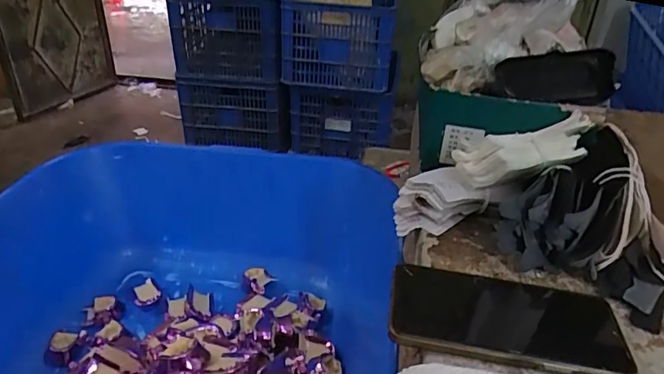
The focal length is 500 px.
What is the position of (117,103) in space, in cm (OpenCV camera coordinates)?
(-102.2, -39.6, 239.8)

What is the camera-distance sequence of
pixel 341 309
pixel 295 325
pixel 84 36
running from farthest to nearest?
pixel 84 36, pixel 341 309, pixel 295 325

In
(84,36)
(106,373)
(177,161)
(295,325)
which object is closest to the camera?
(106,373)

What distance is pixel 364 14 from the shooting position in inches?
82.05

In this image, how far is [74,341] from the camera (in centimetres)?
63.1

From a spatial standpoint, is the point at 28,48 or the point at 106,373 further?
the point at 28,48

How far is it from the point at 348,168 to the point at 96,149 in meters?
0.38

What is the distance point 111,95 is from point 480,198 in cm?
230.4

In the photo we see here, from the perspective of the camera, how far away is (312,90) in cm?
211.8

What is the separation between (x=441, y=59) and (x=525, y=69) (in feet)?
0.29

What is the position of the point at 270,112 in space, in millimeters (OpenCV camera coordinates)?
(-256, -311, 2100)

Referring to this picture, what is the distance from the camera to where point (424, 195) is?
0.47 m

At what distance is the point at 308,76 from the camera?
212.3 centimetres

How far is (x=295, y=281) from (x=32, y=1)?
5.887ft

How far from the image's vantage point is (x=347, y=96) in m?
2.06

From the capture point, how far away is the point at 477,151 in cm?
46.4

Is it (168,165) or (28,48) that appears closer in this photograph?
(168,165)

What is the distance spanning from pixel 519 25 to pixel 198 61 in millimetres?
1583

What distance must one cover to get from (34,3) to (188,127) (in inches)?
28.93

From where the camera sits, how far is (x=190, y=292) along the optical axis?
706mm

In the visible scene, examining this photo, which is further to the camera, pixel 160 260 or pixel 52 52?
pixel 52 52

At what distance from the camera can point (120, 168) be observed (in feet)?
2.55

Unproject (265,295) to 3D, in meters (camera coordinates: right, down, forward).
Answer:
(-0.095, 0.154, 0.712)
